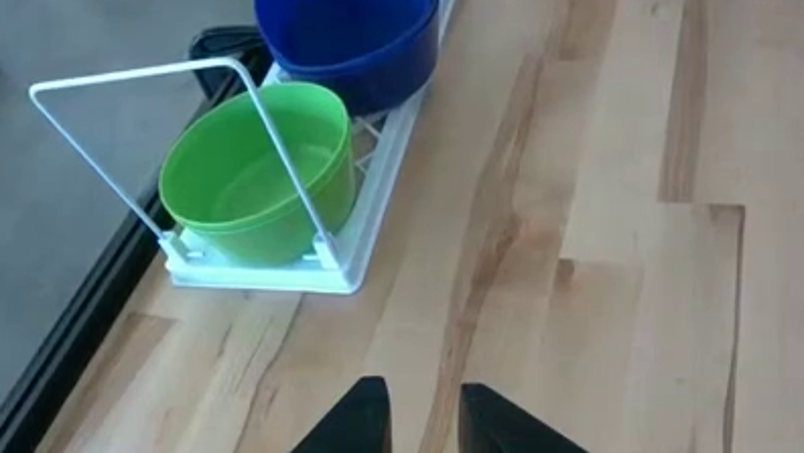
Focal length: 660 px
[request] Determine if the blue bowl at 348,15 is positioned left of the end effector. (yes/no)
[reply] Yes
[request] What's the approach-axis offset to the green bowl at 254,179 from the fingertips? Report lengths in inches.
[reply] 13.8
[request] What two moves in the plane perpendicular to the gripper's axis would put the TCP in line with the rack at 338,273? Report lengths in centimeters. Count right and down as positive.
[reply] (-2.9, 6.2)
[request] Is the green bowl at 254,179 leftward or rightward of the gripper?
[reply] left
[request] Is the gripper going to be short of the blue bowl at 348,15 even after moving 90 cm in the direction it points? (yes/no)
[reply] No
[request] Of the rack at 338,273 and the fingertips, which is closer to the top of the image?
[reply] The rack at 338,273
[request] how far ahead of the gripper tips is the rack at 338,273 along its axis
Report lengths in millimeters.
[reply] 262
